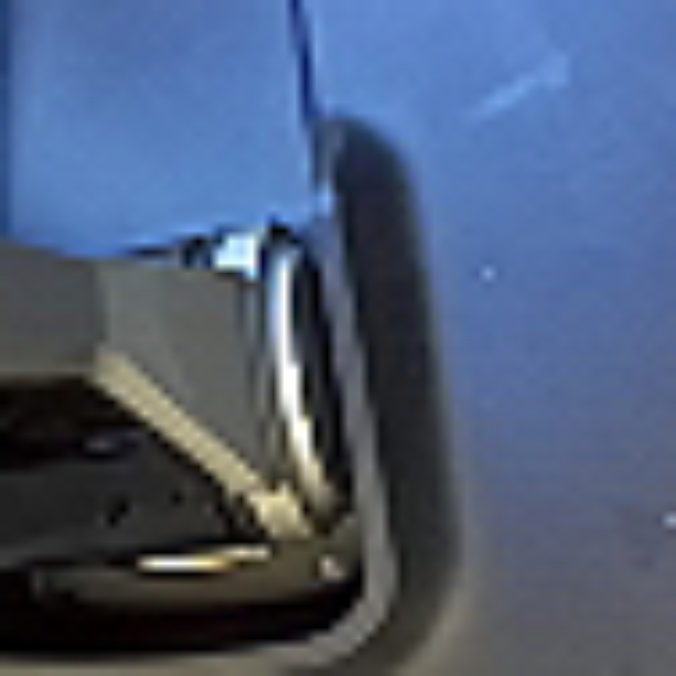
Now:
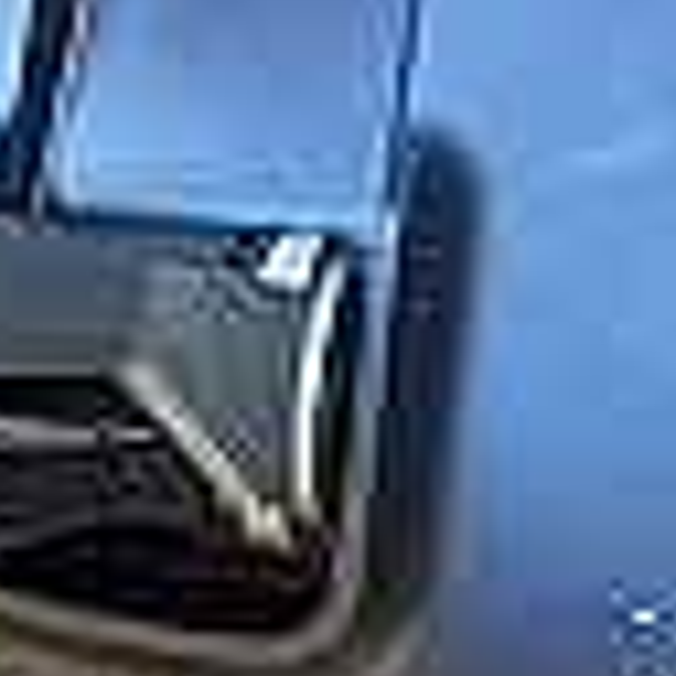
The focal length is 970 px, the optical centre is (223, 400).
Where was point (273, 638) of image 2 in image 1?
[320, 635]
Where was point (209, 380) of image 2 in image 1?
[182, 371]
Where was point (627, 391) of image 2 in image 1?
[594, 305]
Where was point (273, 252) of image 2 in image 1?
[220, 254]
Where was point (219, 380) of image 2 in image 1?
[193, 370]
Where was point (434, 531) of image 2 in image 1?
[448, 489]
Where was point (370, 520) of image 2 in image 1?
[382, 484]
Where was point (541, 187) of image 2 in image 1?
[459, 139]
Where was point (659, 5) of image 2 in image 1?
out of view
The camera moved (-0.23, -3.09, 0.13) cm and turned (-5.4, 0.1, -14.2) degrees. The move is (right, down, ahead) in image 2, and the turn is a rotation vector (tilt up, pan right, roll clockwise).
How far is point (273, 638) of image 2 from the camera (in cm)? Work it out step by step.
Same point in image 1: (320, 635)
Lens distortion: small
Without the rotation = (320, 635) rotated by (5.4, -0.1, 14.2) degrees = (268, 557)
Shift in y = 557 - 638 = -81 px
Pixels from centre = 557 - 400 = 157 px
Depth = (focal length * move down - pixels from centre * move ahead) / shift = (970 * (-3.09) - 157 * 0.13) / (-81) = (-2997.3 - 20.41) / (-81) = -3017.71 / (-81) = 37.3 cm
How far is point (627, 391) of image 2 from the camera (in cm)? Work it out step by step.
Same point in image 1: (594, 305)
Lens distortion: small
Without the rotation = (594, 305) rotated by (5.4, -0.1, 14.2) degrees = (619, 308)
Shift in y = 308 - 391 = -83 px
Pixels from centre = 308 - 400 = -92 px
Depth = (focal length * move down - pixels from centre * move ahead) / shift = (970 * (-3.09) - (-92) * 0.13) / (-83) = (-2997.3 - (-11.96)) / (-83) = -2985.34 / (-83) = 36.0 cm
